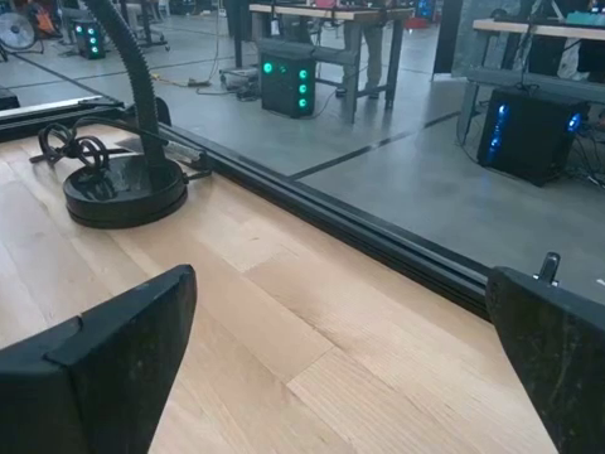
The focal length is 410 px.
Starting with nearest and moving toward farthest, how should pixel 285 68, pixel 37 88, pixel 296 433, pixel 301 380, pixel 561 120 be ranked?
pixel 296 433, pixel 301 380, pixel 561 120, pixel 285 68, pixel 37 88

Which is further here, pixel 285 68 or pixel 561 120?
pixel 285 68

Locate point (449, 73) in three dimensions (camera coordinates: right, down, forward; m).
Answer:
(1.511, -1.577, 4.210)

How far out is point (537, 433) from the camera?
233 mm

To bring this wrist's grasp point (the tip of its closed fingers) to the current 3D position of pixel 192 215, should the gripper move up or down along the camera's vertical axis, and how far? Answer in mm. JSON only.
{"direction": "up", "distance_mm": 32}

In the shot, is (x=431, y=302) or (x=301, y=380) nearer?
(x=301, y=380)

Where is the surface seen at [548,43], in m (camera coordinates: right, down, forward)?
(1.420, -1.057, 2.349)

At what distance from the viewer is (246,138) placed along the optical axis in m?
2.983

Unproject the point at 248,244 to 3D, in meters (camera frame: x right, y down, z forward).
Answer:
(-0.052, 0.017, 0.398)

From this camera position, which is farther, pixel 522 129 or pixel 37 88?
pixel 37 88

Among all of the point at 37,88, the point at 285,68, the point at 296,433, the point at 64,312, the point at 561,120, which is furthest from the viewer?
the point at 37,88

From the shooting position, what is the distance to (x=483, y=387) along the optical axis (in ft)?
0.851

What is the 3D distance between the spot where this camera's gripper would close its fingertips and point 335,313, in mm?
213

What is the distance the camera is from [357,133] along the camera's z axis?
10.144ft

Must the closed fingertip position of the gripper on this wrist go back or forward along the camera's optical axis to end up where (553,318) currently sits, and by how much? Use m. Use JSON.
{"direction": "back", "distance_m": 0.029}

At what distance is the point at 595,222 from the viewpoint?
2.022 m

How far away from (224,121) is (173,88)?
49.43 inches

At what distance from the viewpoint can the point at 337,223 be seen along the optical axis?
41.0 centimetres

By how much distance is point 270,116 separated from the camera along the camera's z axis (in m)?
3.404

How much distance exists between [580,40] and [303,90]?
74.66 inches

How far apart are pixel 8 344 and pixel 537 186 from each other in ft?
8.647

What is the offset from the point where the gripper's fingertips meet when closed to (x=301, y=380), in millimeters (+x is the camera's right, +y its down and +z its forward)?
(-10, 79, 152)

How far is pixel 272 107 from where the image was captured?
11.753ft

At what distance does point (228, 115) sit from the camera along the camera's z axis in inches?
134.84

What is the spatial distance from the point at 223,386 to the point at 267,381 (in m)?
0.028

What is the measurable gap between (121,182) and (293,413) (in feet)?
1.108

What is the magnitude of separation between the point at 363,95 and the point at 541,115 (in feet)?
6.005
